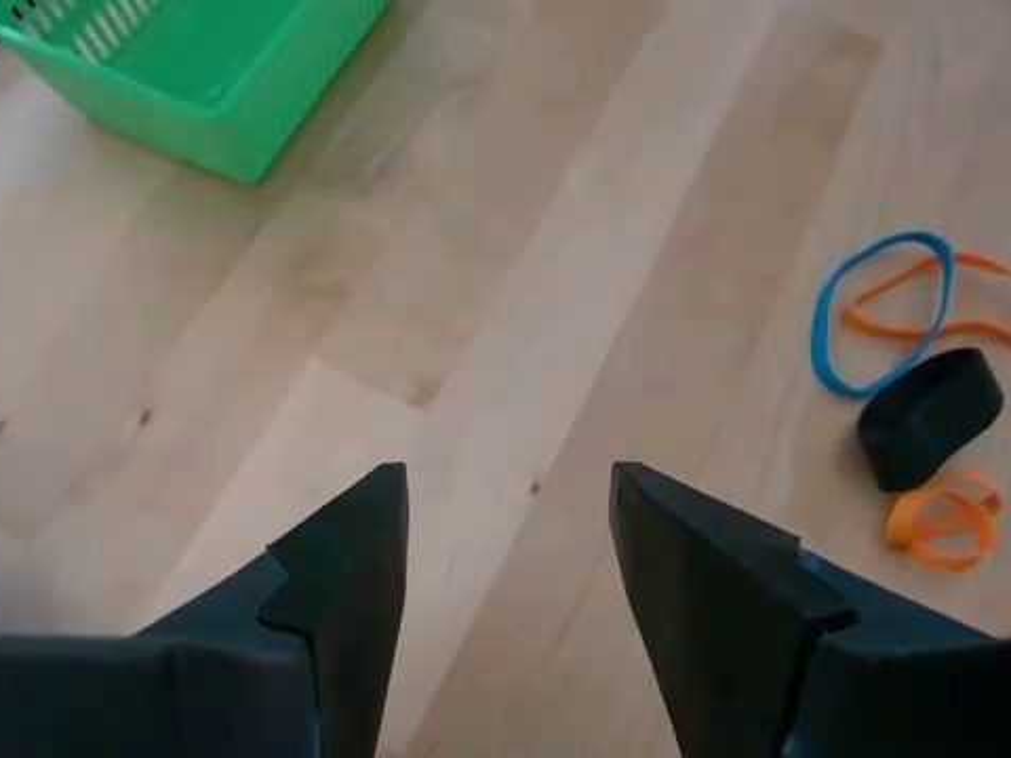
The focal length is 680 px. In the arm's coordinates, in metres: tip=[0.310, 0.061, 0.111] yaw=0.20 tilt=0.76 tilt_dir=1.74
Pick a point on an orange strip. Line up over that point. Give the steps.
Orange strip: pixel (980, 262)
Spot straight below the gripper: (467, 594)
Gap right in the picture ~ 0.198 m
Gap up in the picture ~ 0.121 m
Picture right, in the arm's axes = (cos(yaw), sin(yaw)) = (cos(0.20), sin(0.20)) = (0.980, 0.199)
Picture up, in the arm's axes = (-sin(yaw), cos(yaw)) = (-0.199, 0.980)
Move = gap right * picture right + gap up * picture up = 0.198 * (0.980, 0.199) + 0.121 * (-0.199, 0.980) = (0.170, 0.158) m
Goal = tip + move = (0.310, 0.061) + (0.170, 0.158) = (0.480, 0.219) m
Length of the move = sqrt(0.170**2 + 0.158**2) = 0.232 m
Lined up before moving (within 0.02 m)? 0.232 >= 0.02, so no
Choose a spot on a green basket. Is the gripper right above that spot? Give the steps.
Green basket: pixel (199, 74)
Spot straight below the gripper: (467, 594)
Gap right in the picture ~ -0.115 m
Gap up in the picture ~ 0.215 m
Picture right, in the arm's axes = (cos(yaw), sin(yaw)) = (cos(0.20), sin(0.20)) = (0.980, 0.199)
Picture up, in the arm's axes = (-sin(yaw), cos(yaw)) = (-0.199, 0.980)
Move = gap right * picture right + gap up * picture up = -0.115 * (0.980, 0.199) + 0.215 * (-0.199, 0.980) = (-0.155, 0.188) m
Goal = tip + move = (0.310, 0.061) + (-0.155, 0.188) = (0.155, 0.249) m
Length of the move = sqrt((-0.155)**2 + 0.188**2) = 0.244 m
Lined up (within 0.02 m)? 0.244 >= 0.02, so no
